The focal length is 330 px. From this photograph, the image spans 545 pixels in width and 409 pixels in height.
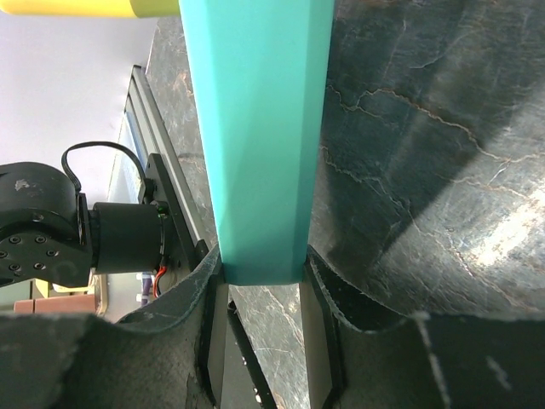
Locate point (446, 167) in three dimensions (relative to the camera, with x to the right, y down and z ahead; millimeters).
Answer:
(57, -12, 107)

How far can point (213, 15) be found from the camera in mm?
71

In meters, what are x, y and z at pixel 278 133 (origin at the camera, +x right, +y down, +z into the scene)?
(0.002, -0.019, 0.088)

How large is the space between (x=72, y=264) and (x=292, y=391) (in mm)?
180

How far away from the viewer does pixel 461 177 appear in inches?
4.08

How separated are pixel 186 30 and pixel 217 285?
0.07 meters

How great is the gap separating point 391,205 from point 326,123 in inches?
2.07

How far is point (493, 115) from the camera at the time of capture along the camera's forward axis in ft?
0.32

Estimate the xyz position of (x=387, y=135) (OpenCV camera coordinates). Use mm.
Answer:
(45, -27, 127)

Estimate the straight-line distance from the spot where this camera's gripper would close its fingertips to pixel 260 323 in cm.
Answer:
6.5

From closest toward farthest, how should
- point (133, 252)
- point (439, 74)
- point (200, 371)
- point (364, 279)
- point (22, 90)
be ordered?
point (200, 371) → point (439, 74) → point (364, 279) → point (133, 252) → point (22, 90)

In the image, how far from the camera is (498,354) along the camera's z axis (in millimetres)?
31

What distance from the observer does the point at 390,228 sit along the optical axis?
12.4cm

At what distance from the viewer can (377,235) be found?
129 mm

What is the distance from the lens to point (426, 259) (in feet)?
0.37

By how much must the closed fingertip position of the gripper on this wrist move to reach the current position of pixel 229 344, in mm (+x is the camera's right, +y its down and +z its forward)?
(-25, 71, 70)

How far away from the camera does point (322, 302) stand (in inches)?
3.39

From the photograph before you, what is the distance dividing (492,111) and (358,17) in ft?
0.24

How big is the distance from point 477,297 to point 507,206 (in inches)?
1.11

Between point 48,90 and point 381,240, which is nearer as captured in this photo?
point 381,240

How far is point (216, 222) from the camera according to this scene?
4.29 inches

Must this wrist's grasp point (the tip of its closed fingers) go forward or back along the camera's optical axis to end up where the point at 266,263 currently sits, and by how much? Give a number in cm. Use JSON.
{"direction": "back", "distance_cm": 3.1}

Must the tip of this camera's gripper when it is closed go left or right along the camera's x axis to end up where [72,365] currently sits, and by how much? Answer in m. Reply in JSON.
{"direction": "left", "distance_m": 0.020}

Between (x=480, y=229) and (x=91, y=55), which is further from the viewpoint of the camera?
(x=91, y=55)

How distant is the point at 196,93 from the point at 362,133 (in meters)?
0.08

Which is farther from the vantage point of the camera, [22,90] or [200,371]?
[22,90]

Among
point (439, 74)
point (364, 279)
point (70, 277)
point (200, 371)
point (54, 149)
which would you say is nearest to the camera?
point (200, 371)
